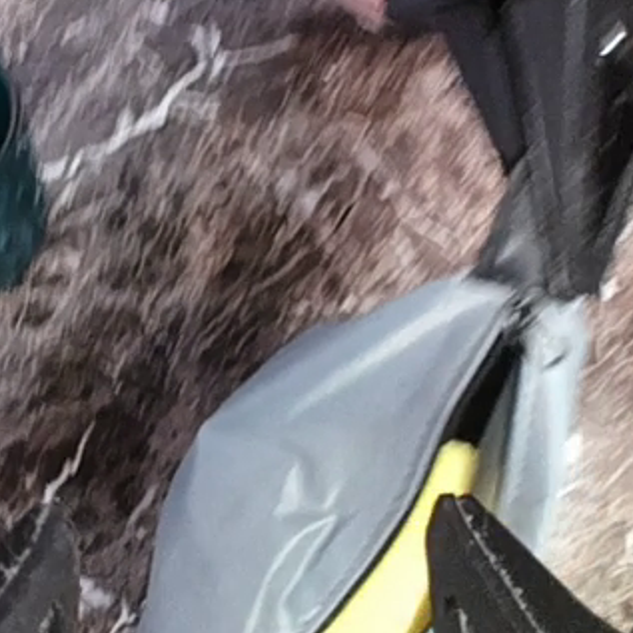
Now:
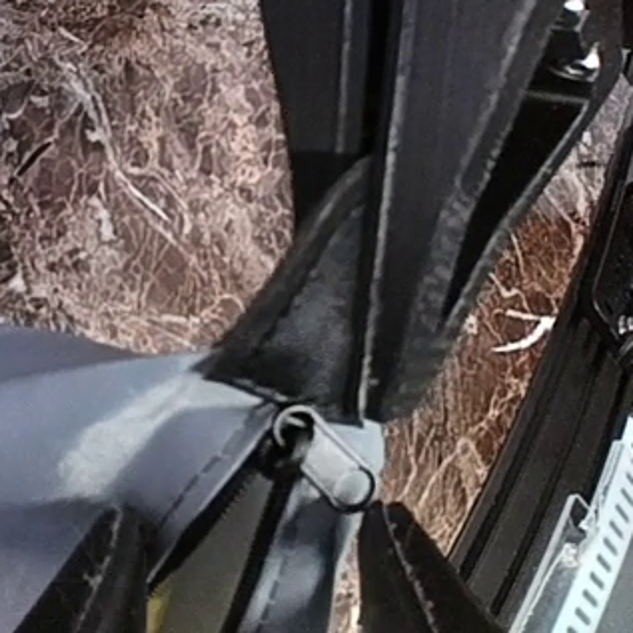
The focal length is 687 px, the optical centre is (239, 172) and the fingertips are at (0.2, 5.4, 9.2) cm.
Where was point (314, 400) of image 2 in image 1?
[528, 286]
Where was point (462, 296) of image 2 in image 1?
[607, 221]
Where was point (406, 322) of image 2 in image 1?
[566, 235]
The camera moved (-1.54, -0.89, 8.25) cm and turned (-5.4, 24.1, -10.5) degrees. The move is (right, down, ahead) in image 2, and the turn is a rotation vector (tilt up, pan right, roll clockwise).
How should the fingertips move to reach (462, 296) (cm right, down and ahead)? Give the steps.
Match in image 1: (607, 221)
Lens distortion: too large to triangulate
Depth: about 10.1 cm
Right of the camera = (x - centre x) * depth / focal length = (462 - 239) * 10.1 / 687 = 3.3 cm
Down from the camera = (y - centre y) * depth / focal length = (296 - 172) * 10.1 / 687 = 1.8 cm
Offset = (right, down, depth) - fingertips = (3.3, 1.8, 10.1) - (0.2, 5.4, 9.2) = (3.1, -3.6, 0.9) cm
Would closing now pinch that exact spot? no
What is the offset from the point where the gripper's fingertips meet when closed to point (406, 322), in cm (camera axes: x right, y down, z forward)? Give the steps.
Match in image 1: (566, 235)
Lens distortion: too large to triangulate
Depth: about 8.7 cm
Right of the camera = (x - centre x) * depth / focal length = (406 - 239) * 8.7 / 687 = 2.1 cm
Down from the camera = (y - centre y) * depth / focal length = (322 - 172) * 8.7 / 687 = 1.9 cm
Offset = (right, down, depth) - fingertips = (2.1, 1.9, 8.7) - (0.2, 5.4, 9.2) = (1.9, -3.5, -0.5) cm
Would closing now pinch that exact spot? no
